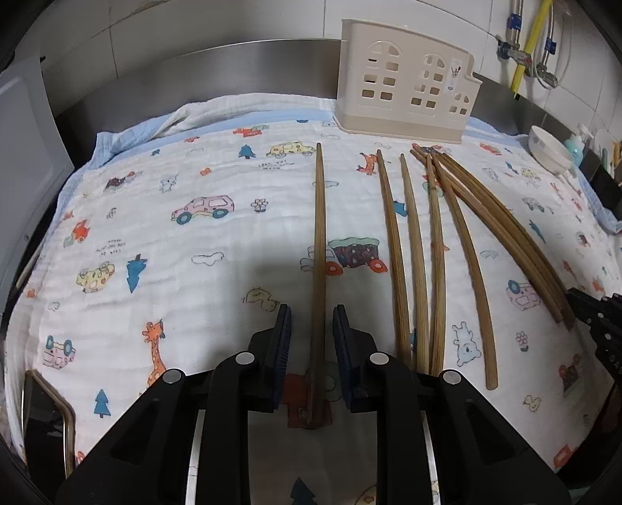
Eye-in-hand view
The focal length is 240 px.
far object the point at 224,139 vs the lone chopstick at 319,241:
The point at 224,139
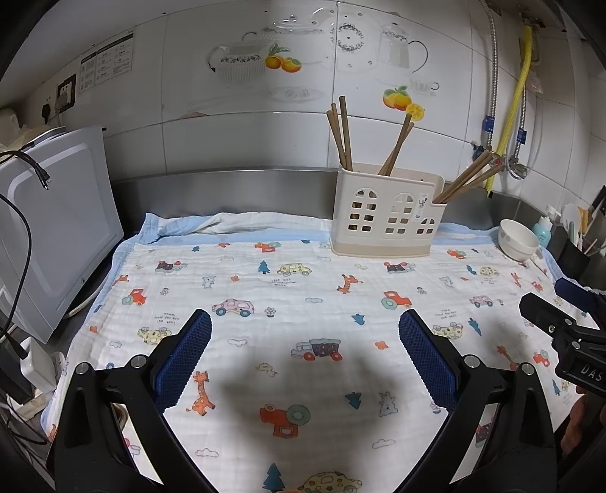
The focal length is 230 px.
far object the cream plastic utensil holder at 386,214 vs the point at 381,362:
The cream plastic utensil holder at 386,214
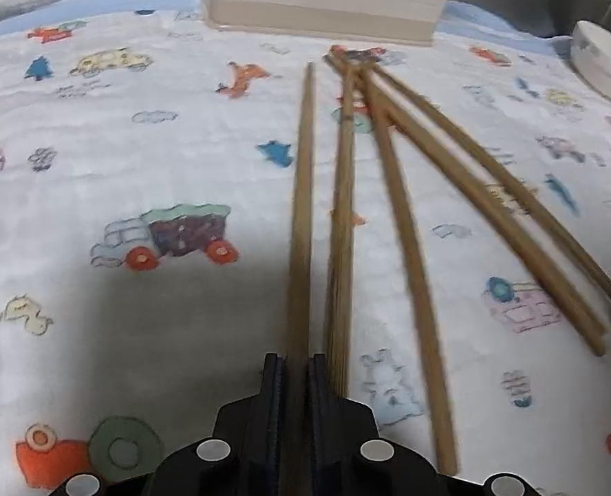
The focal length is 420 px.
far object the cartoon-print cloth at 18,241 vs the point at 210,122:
The point at 210,122
